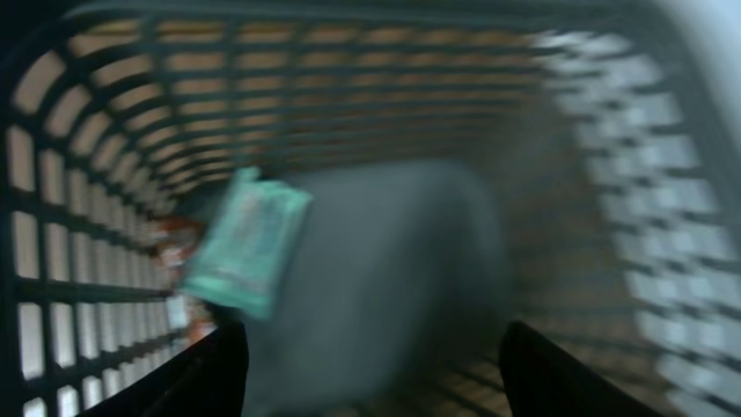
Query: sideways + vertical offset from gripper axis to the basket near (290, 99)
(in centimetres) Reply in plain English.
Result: Jog 5.6 cm left and 2.7 cm up.
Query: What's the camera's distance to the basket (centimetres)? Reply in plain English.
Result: Looks like 25.6 cm.
